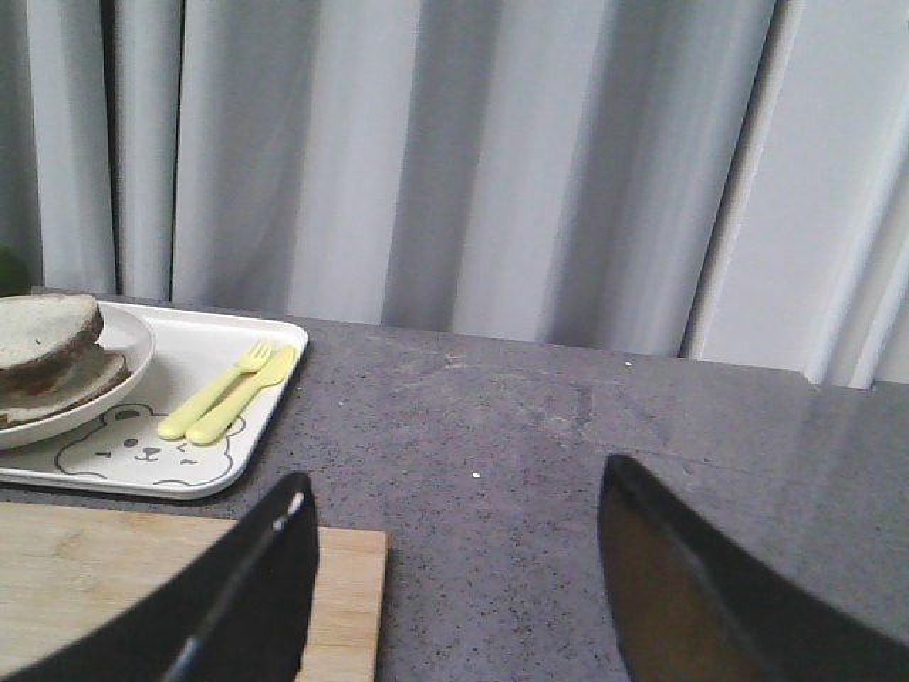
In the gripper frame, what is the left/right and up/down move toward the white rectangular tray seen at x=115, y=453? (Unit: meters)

left 0.236 m, then down 0.182 m

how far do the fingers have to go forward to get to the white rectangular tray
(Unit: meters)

about 0.323 m

